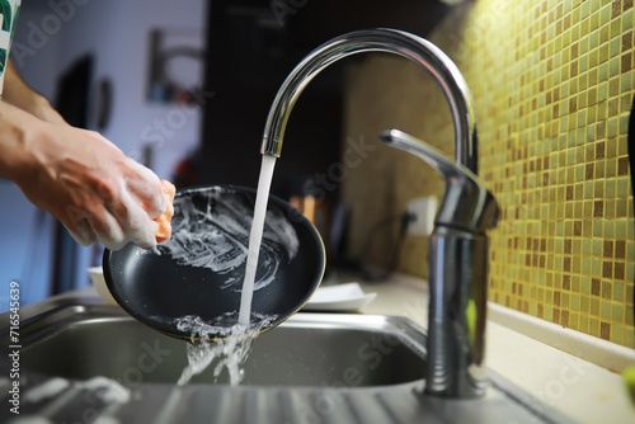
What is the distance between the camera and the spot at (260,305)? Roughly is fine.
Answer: ~0.80 metres
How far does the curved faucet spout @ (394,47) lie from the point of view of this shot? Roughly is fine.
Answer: ~0.66 metres
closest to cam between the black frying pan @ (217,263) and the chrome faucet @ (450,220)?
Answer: the chrome faucet
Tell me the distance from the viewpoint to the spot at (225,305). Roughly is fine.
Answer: ~0.80 metres
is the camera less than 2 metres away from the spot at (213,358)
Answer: yep
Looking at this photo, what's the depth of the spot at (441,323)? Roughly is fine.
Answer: ~0.59 metres
